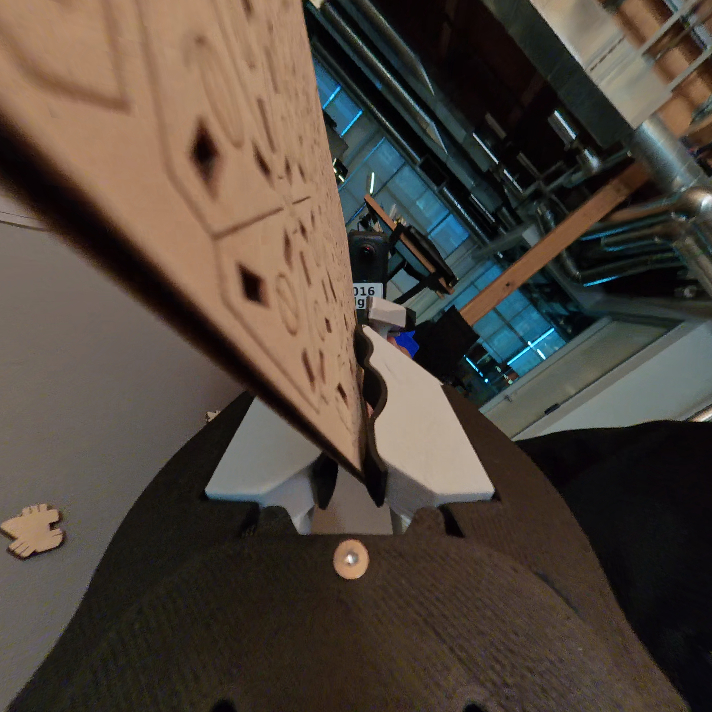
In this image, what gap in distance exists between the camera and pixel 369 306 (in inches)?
6.78

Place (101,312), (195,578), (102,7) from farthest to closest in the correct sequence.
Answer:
(101,312) → (195,578) → (102,7)

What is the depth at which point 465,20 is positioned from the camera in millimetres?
3083

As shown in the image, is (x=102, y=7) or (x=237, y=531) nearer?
(x=102, y=7)

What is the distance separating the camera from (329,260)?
0.299ft

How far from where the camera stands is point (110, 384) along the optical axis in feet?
0.538

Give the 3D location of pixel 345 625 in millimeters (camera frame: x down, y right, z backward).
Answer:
(39, -1, -43)

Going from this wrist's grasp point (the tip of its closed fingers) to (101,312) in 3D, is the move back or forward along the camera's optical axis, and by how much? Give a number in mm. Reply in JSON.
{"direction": "forward", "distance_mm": 41}

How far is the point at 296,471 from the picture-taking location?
0.223 feet

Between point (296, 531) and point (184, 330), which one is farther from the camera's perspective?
point (296, 531)

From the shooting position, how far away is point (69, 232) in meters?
0.024

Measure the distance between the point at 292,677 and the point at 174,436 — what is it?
163 mm

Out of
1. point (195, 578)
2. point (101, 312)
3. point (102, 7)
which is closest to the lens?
point (102, 7)

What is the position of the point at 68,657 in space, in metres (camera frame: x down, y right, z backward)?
(0.044, -0.042, -0.043)

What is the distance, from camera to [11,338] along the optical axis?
0.467 ft

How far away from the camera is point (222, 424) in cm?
8.0

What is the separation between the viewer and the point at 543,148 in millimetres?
3543

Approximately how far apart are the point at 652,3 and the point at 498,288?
2139 millimetres

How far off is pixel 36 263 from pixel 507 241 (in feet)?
16.774

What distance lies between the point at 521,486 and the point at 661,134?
10.326 feet

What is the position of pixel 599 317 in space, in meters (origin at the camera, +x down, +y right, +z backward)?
(-0.506, 3.243, -3.979)

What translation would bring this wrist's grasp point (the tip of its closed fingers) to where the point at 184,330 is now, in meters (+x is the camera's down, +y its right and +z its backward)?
(0.012, -0.019, 0.119)

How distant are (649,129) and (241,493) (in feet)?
10.357

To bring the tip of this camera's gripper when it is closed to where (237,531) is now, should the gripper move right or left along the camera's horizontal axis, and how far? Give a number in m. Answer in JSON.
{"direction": "left", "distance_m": 0.023}

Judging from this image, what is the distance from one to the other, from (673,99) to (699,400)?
236.7 centimetres

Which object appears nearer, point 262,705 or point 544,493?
point 262,705

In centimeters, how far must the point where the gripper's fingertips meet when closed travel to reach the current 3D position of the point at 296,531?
10.7
